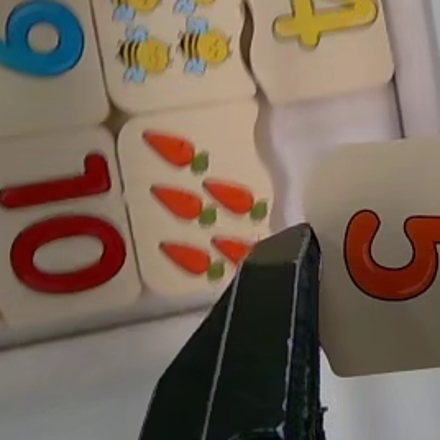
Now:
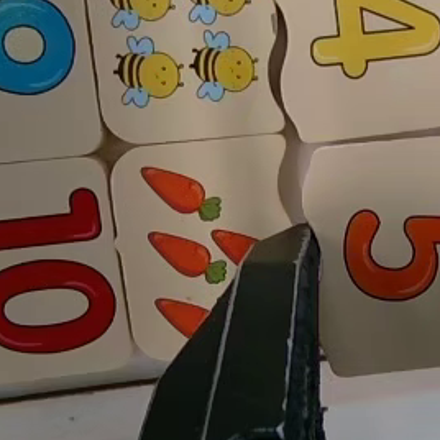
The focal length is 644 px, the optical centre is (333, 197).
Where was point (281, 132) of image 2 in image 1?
[254, 96]
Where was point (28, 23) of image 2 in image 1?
[46, 21]
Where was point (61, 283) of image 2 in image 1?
[79, 233]
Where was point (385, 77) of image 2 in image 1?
[334, 47]
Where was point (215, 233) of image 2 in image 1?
[205, 182]
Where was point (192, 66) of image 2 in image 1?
[179, 47]
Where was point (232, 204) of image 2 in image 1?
[217, 157]
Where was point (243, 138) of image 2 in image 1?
[223, 103]
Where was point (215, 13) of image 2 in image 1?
[195, 4]
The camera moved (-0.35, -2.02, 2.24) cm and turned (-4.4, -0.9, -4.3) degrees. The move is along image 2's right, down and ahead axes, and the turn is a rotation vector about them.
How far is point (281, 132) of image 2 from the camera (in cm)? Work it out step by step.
Match in image 1: (254, 96)
Lens distortion: small
With the camera's turn undone = (254, 96) rotated by (4.4, 0.9, 4.3) degrees = (273, 39)
Shift in y = 39 - 132 = -93 px
Pixels from centre = 39 - 197 = -158 px
Depth = (focal length × move down - pixels from centre × move ahead) / shift = (644 × (-2.02) - (-158) × 2.24) / (-93) = (-1300.88 - (-353.92)) / (-93) = -946.96 / (-93) = 10.2 cm
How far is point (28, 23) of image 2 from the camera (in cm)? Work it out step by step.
Match in image 1: (46, 21)
Lens distortion: small
With the camera's turn undone = (46, 21) rotated by (4.4, 0.9, 4.3) degrees = (67, -53)
Shift in y = -53 - 23 = -76 px
Pixels from centre = -53 - 197 = -250 px
Depth = (focal length × move down - pixels from centre × move ahead) / shift = (644 × (-2.02) - (-250) × 2.24) / (-76) = (-1300.88 - (-560)) / (-76) = -740.88 / (-76) = 9.7 cm
